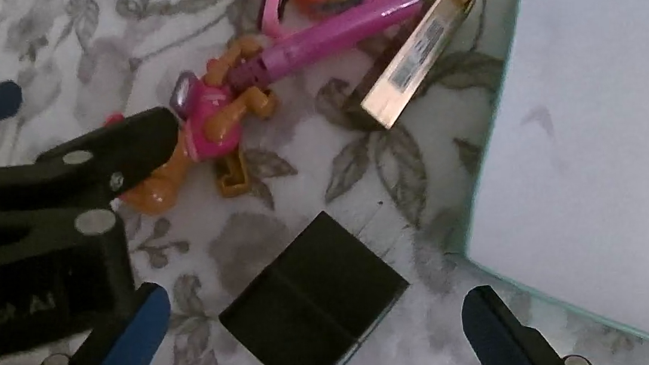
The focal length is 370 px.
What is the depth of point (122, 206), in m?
0.16
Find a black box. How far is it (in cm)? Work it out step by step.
Pixel: (313, 303)
Edge pixels: (269, 264), (361, 346)
Size in the image = √((361 - 269)² + (346 - 264)²) = 123 px
Real size ≈ 3.8 cm
Distance = focal length × real size / size in the image = 370 × 3.8 / 123 = 11.4 cm
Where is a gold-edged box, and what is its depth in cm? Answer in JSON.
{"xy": [418, 55], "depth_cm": 12.9}
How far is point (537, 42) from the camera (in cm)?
14.0
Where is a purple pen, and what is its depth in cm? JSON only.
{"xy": [337, 31], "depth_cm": 12.9}
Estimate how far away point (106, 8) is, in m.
0.19
